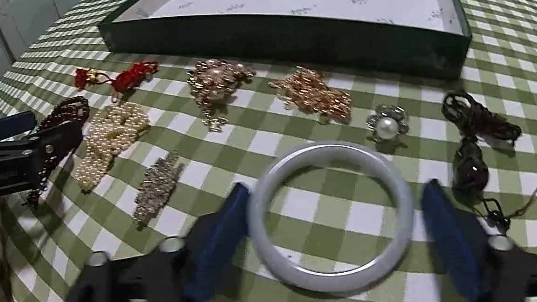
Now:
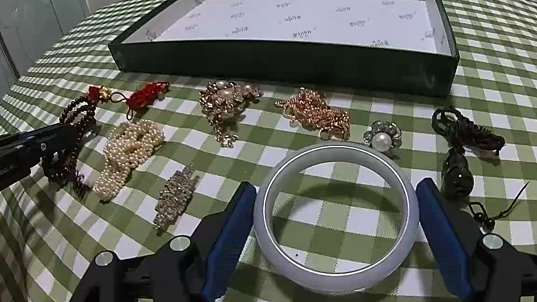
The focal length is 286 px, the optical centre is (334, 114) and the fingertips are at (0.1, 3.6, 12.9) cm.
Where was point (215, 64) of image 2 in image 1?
[207, 43]
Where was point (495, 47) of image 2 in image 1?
[506, 30]
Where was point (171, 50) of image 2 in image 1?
[162, 28]
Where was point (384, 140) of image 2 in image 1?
[390, 125]
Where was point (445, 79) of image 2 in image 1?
[456, 60]
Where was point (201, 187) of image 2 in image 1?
[185, 177]
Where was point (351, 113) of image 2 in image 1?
[352, 95]
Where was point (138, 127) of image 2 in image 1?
[123, 110]
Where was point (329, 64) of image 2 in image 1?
[330, 42]
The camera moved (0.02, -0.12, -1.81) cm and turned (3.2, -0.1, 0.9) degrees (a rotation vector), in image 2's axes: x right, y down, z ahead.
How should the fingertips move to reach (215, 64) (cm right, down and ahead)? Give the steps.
In image 1: (207, 43)
Lens distortion: too large to triangulate
Depth ≈ 21.5 cm
Right of the camera ≈ -9.6 cm
Down from the camera ≈ -4.1 cm
Offset = (right, down, depth) - fingertips = (-9.6, -4.1, 21.5) - (0.1, 3.6, 12.9) = (-9.7, -7.7, 8.6) cm
Between the fingers? no
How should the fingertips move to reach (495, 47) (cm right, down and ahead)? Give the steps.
In image 1: (506, 30)
Lens distortion: too large to triangulate
Depth ≈ 25.6 cm
Right of the camera ≈ 16.8 cm
Down from the camera ≈ -7.0 cm
Offset = (right, down, depth) - fingertips = (16.8, -7.0, 25.6) - (0.1, 3.6, 12.9) = (16.7, -10.6, 12.7) cm
Between the fingers? no
